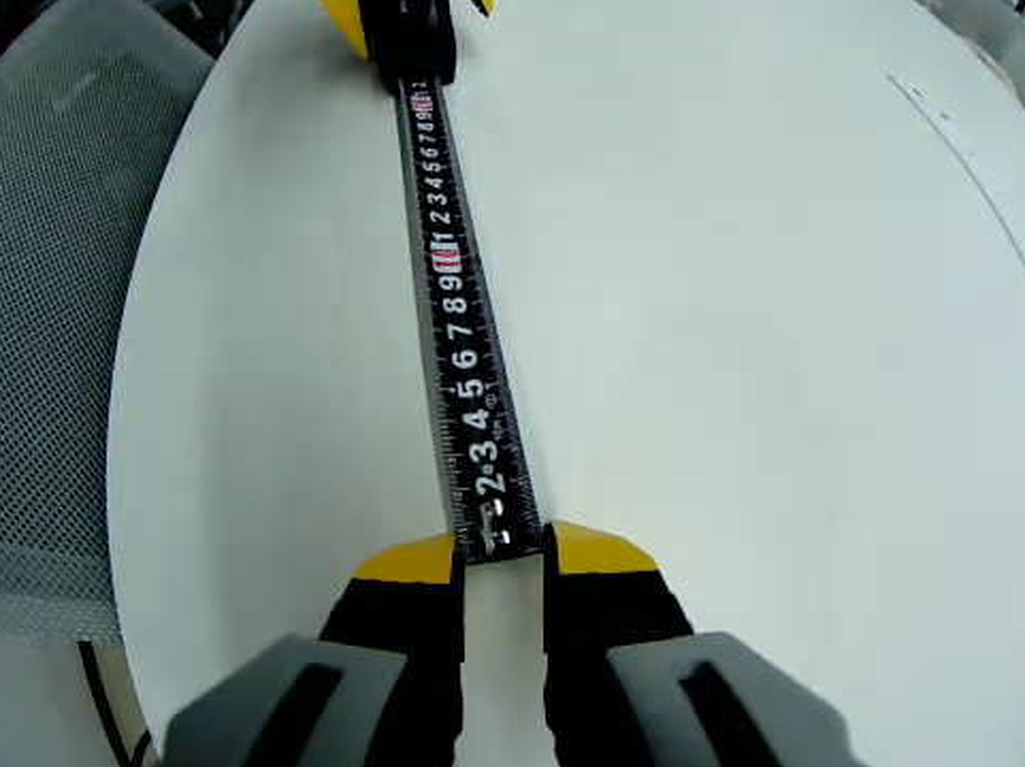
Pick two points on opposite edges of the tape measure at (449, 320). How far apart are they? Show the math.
Real size ≈ 2.4 cm
Opposite edges: (422, 326), (491, 311)
Size in the image = sqrt((491 - 422)^2 + (326 - 311)^2) = 71 px
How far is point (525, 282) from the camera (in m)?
0.166
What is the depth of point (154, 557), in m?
0.119
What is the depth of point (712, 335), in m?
0.152
